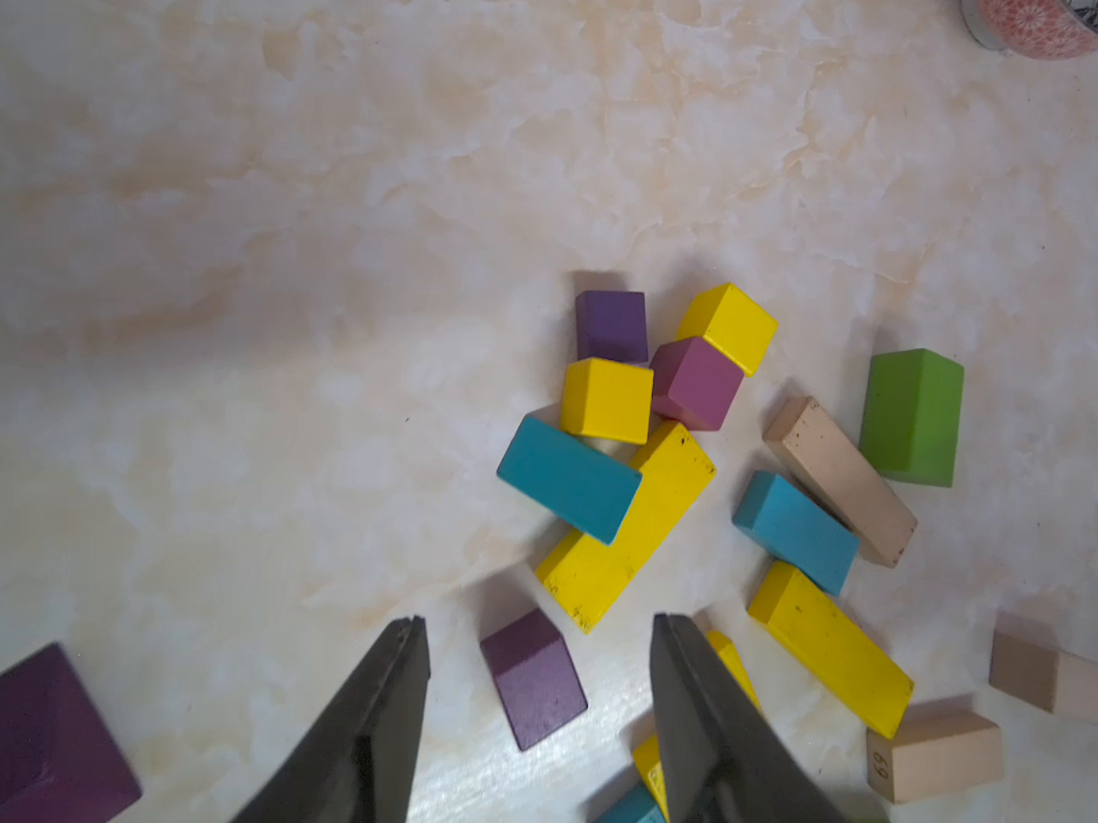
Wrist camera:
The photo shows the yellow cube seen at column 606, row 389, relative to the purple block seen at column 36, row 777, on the right.
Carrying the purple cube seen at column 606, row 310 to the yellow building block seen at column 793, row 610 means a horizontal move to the right in the frame.
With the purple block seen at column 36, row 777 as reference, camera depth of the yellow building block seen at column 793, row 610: farther.
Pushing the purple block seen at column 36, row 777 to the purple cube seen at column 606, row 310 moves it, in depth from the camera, farther
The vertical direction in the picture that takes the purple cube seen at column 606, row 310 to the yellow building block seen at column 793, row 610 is down.
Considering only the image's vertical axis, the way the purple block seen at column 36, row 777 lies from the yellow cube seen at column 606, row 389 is down.
